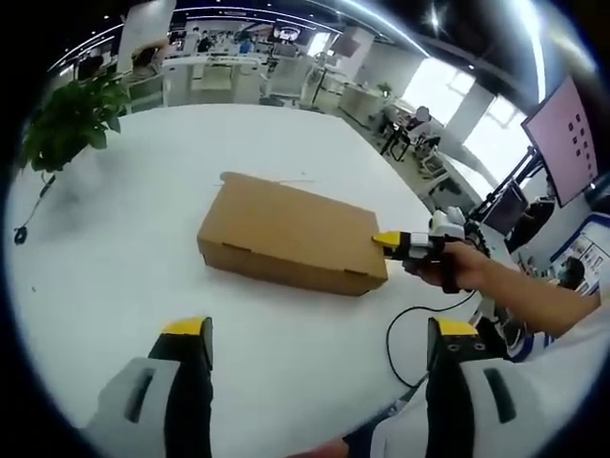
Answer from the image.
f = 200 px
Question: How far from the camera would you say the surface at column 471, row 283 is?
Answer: 10.5 in

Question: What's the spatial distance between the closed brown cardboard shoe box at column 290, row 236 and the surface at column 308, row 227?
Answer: 1.4 in

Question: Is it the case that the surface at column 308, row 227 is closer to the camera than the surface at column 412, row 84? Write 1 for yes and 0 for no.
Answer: 1

